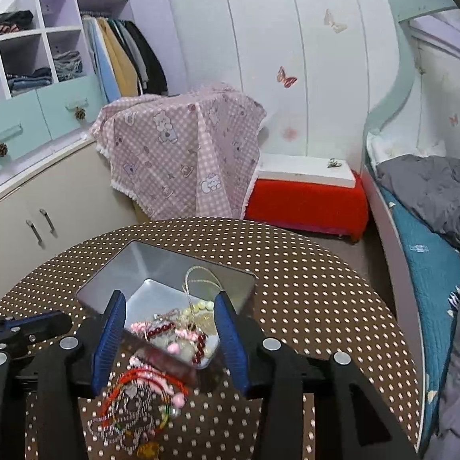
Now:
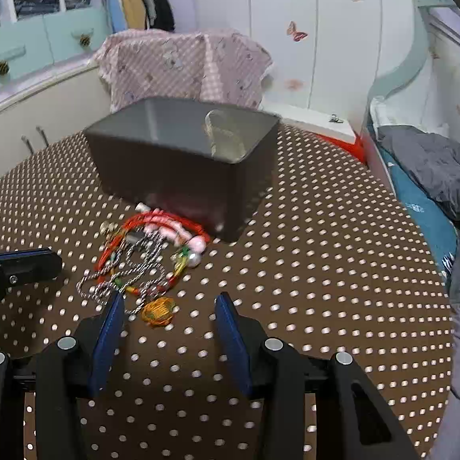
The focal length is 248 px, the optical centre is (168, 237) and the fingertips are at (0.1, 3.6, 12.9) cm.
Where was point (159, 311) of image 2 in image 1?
[148, 453]
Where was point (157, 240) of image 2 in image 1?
[147, 392]
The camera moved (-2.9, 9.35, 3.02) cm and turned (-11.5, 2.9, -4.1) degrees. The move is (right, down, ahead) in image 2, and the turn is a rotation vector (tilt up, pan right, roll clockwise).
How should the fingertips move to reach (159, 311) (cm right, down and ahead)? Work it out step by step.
Same point in image 1: (148, 453)
Lens distortion: too large to triangulate
Depth by eye: about 13.5 cm
Right of the camera: about -0.5 cm
Down from the camera: about 4.2 cm
From the fingertips = (right, down, depth) - fingertips = (-0.5, 4.2, 13.5) - (0.1, 3.6, 12.9) = (-0.6, 0.6, 0.6) cm
Between the fingers? yes
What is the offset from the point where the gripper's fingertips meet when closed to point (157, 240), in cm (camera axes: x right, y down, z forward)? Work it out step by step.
Same point in image 1: (147, 392)
Lens distortion: too large to triangulate
Depth by eye: about 17.9 cm
Right of the camera = (x - centre x) * depth / focal length = (157 - 168) * 17.9 / 248 = -0.8 cm
Down from the camera = (y - centre y) * depth / focal length = (240 - 237) * 17.9 / 248 = 0.2 cm
From the fingertips = (right, down, depth) - fingertips = (-0.8, 0.2, 17.9) - (0.1, 3.6, 12.9) = (-0.9, -3.4, 5.0) cm
Between the fingers? no
